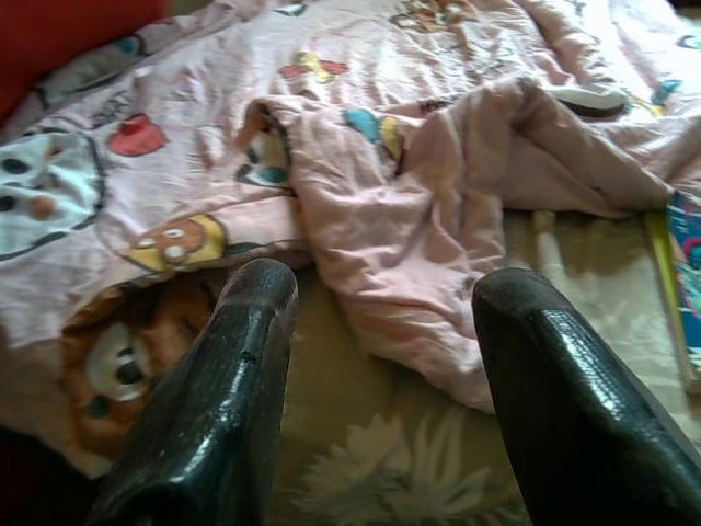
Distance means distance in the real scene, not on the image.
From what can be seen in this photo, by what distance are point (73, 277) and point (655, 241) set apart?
1.800ft

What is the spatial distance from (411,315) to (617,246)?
260mm

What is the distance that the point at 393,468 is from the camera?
0.332 m

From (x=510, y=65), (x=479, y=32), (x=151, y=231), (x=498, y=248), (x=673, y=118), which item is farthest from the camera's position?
(x=479, y=32)

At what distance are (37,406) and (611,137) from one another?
24.69 inches

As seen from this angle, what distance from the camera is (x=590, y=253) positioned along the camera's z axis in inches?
17.10

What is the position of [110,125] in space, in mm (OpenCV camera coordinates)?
(-296, -167, 531)

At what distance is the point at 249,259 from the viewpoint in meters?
0.349

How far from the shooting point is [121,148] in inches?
20.36

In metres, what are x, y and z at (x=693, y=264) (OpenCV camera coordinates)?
(0.309, 0.001, 0.395)

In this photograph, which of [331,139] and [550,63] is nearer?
[331,139]

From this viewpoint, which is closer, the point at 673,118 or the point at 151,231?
the point at 151,231

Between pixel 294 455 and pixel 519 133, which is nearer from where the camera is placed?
pixel 294 455

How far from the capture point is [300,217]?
1.262 feet

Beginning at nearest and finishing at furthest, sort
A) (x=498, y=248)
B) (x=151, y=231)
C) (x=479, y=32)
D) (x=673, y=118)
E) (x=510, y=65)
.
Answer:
(x=151, y=231)
(x=498, y=248)
(x=673, y=118)
(x=510, y=65)
(x=479, y=32)

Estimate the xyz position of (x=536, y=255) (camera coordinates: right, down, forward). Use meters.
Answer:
(0.174, -0.007, 0.417)

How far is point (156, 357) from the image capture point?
0.316 metres

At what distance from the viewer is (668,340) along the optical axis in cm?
35.8

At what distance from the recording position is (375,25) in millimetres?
836

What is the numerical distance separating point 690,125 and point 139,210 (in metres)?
0.599

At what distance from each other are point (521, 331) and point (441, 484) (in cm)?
30.0

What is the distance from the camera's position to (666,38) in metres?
0.722

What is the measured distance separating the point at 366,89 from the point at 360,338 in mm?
444
